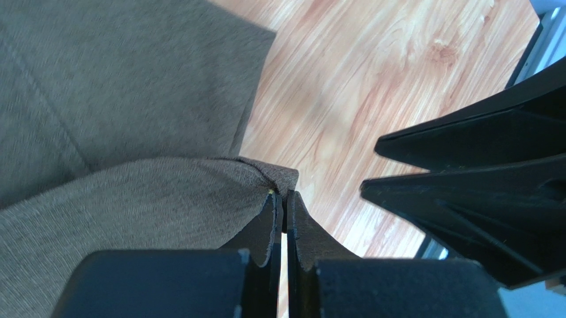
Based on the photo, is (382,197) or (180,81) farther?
(180,81)

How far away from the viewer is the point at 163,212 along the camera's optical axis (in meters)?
0.188

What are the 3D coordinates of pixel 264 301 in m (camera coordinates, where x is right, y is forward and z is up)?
(-0.004, 0.054, -0.026)

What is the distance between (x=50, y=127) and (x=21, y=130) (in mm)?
14

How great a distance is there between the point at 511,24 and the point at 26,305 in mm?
541

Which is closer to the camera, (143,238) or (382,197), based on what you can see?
(382,197)

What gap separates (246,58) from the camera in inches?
8.42

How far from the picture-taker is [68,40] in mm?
171

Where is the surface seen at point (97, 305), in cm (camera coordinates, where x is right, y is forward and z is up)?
(-2.0, 3.0, -1.5)

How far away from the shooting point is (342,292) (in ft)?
0.101

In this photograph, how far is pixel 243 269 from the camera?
0.111 feet

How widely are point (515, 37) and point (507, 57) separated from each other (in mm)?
29

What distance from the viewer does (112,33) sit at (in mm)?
180

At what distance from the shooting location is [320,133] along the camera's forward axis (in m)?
0.256

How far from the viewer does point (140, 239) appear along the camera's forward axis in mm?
186

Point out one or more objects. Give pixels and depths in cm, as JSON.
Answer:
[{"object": "napkin", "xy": [120, 92], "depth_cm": 18.4}]

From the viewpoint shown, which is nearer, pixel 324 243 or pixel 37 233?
pixel 324 243

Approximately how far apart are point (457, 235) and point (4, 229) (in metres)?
0.247
